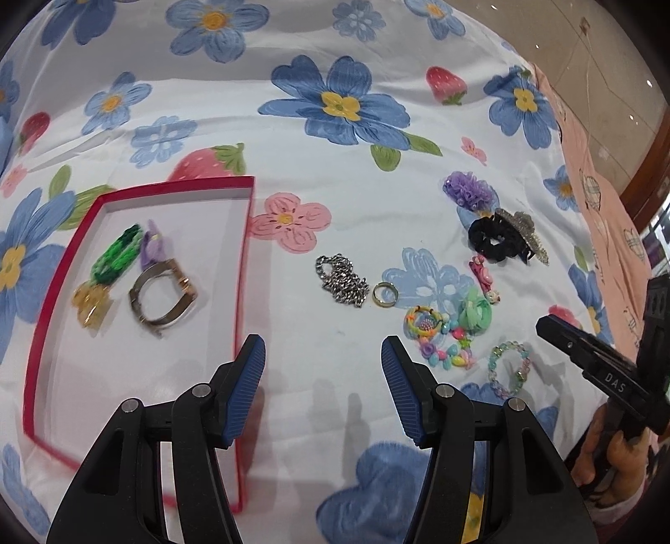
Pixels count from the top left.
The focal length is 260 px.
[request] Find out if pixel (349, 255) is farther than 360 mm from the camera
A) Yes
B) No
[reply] B
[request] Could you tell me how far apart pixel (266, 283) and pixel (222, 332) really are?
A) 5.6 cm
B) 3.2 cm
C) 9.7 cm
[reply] A
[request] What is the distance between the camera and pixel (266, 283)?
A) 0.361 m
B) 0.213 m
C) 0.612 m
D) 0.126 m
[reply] B
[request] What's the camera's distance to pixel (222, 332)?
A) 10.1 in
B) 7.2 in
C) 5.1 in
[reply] B
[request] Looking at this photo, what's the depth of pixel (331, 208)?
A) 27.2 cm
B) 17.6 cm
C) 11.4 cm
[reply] A
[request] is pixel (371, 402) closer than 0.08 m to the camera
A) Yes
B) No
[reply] B
